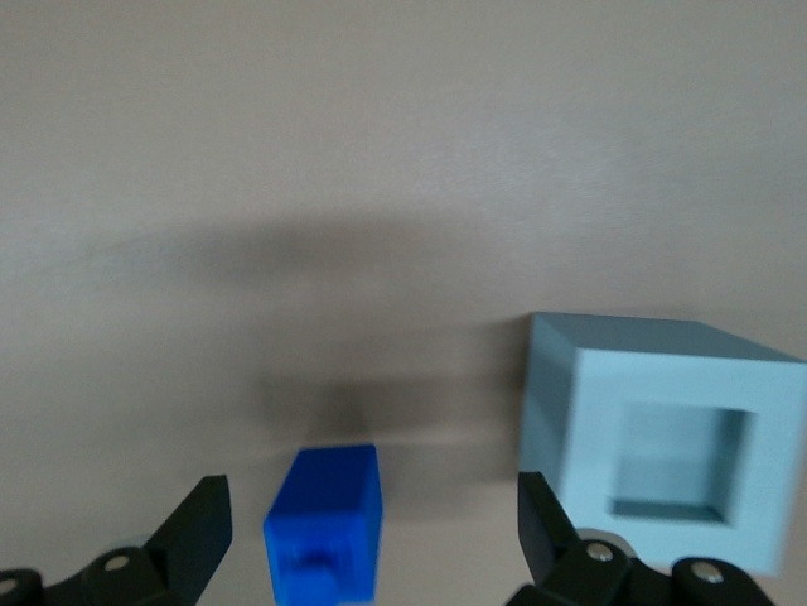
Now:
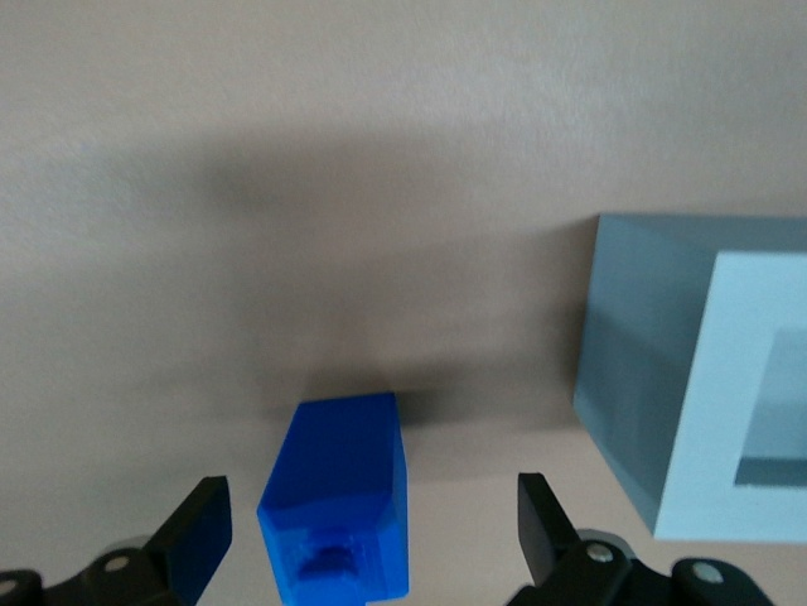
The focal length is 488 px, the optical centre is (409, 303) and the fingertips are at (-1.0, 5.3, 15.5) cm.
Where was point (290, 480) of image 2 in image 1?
[288, 504]
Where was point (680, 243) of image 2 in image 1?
[565, 338]
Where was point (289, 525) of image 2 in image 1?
[287, 534]
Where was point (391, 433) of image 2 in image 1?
[370, 472]
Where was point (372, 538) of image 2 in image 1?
[347, 548]
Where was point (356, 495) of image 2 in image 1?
[337, 516]
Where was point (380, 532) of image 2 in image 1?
[354, 543]
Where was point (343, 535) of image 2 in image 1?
[326, 545]
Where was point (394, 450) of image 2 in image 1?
[370, 488]
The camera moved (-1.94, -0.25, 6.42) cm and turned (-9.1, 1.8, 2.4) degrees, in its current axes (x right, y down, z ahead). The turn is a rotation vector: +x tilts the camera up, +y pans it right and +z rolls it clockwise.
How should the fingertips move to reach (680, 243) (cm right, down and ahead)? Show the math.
In image 1: (565, 338)
Lens distortion: small
Corrected for the turn = (565, 338) rotated by (9.1, -1.8, -2.4) degrees = (548, 254)
Shift in x = 548 - 680 = -132 px
Pixels from centre = 548 - 409 = 139 px
Depth = (focal length * move right - pixels from centre * move ahead) / shift = (488 * (-1.94) - 139 * 6.42) / (-132) = (-946.72 - 892.38) / (-132) = -1839.1 / (-132) = 13.9 cm
Right of the camera = (x - centre x) * depth / focal length = (680 - 409) * 13.9 / 488 = 7.7 cm
Down from the camera = (y - centre y) * depth / focal length = (243 - 303) * 13.9 / 488 = -1.7 cm
Offset = (right, down, depth) - fingertips = (7.7, -1.7, 13.9) - (-1.0, 5.3, 15.5) = (8.7, -7.0, -1.6) cm
Would closing now pinch that exact spot? no
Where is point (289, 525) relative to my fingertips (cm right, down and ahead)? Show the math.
In image 1: (287, 534)
Lens distortion: small
Corrected for the turn = (287, 534) rotated by (9.1, -1.8, -2.4) degrees = (286, 451)
Shift in y = 451 - 525 = -74 px
Pixels from centre = 451 - 303 = 148 px
Depth = (focal length * move down - pixels from centre * move ahead) / shift = (488 * (-0.25) - 148 * 6.42) / (-74) = (-122 - 950.16) / (-74) = -1072.16 / (-74) = 14.5 cm
Right of the camera = (x - centre x) * depth / focal length = (289 - 409) * 14.5 / 488 = -3.6 cm
Down from the camera = (y - centre y) * depth / focal length = (525 - 303) * 14.5 / 488 = 6.6 cm
Offset = (right, down, depth) - fingertips = (-3.6, 6.6, 14.5) - (-1.0, 5.3, 15.5) = (-2.6, 1.3, -1.0) cm
Would closing now pinch that exact spot? maybe
